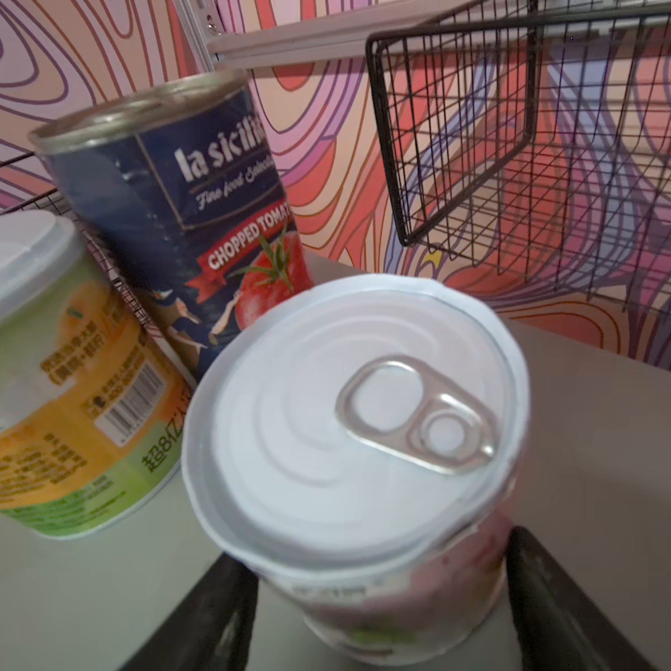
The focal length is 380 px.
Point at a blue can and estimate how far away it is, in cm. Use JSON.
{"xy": [185, 214], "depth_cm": 12.4}
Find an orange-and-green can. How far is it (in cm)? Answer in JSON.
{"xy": [6, 378], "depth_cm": 10.4}
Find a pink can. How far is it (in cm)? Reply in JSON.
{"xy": [354, 418], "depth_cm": 7.8}
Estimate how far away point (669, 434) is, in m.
0.124
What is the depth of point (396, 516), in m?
0.065
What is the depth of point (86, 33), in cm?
41.6
